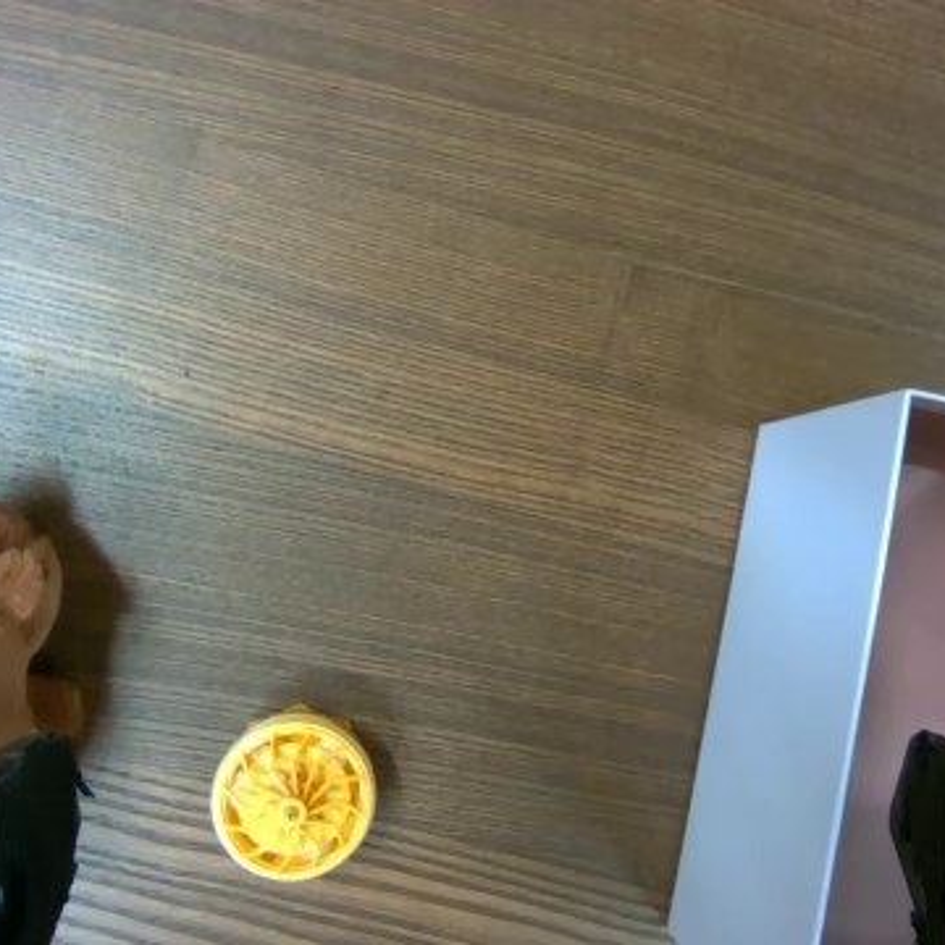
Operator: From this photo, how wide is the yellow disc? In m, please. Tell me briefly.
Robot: 0.052 m or so.
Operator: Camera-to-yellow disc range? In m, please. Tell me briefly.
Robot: Estimated at 0.269 m.
